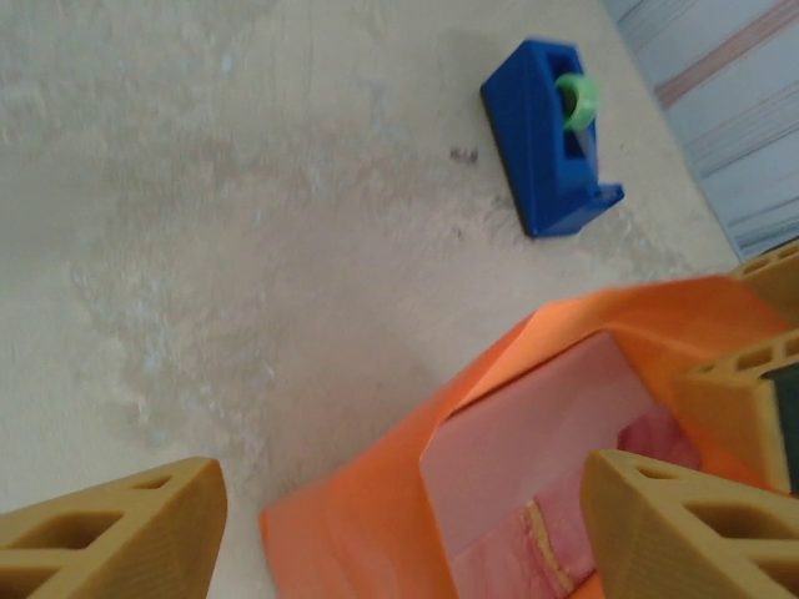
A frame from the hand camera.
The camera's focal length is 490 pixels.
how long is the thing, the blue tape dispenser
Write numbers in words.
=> one hundred fifty-nine millimetres
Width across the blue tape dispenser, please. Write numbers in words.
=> eighty millimetres
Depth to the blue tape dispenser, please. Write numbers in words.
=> three hundred eighty-four millimetres
